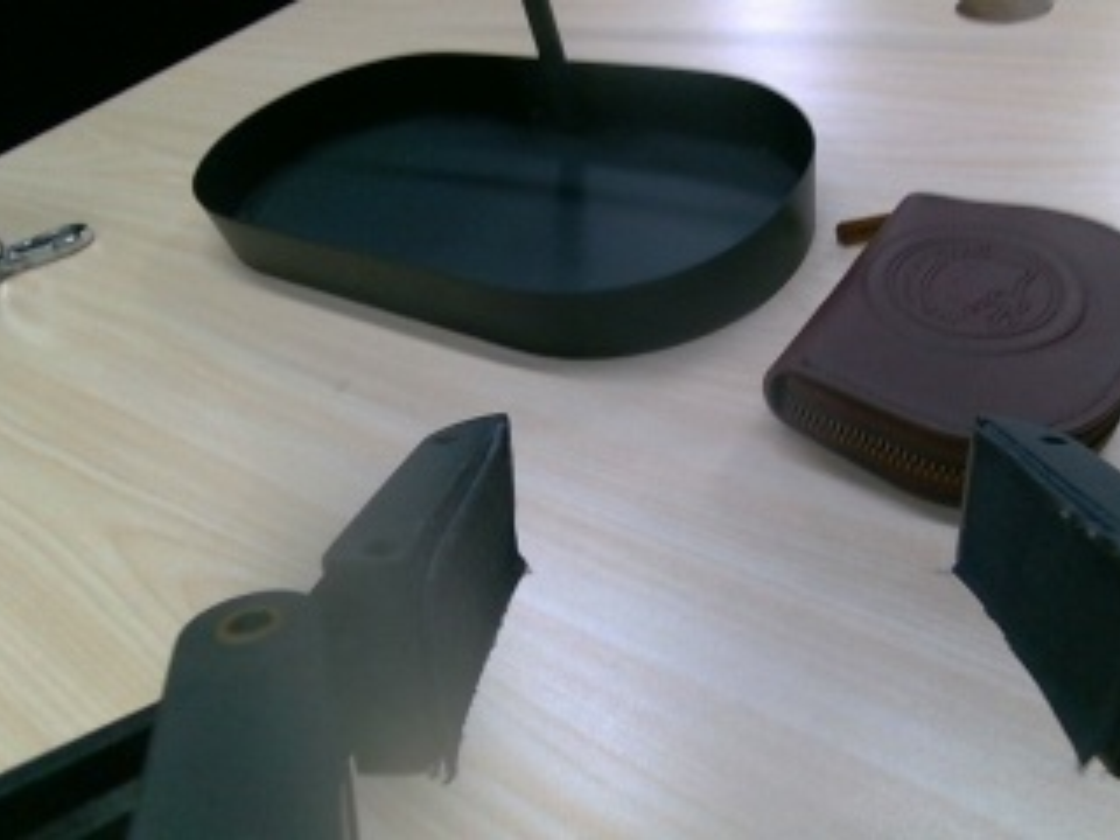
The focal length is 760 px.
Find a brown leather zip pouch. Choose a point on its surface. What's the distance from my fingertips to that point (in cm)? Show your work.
Where the fingertips would meet: at (731, 463), depth ≈ 11.2 cm
Brown leather zip pouch: at (978, 330), depth ≈ 20.5 cm
Forward = object depth − fingertip depth = 20.5 − 11.2 = 9.3 cm
Right of the fingertips ≈ 7.4 cm
Down from the fingertips ≈ -3.0 cm
Distance = √(forward² + right² + down²) = √(9.3² + 7.4² + (-3.0)²) = 12.3 cm
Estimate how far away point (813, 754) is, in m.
0.163
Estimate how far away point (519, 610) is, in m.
0.198
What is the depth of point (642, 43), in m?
0.435
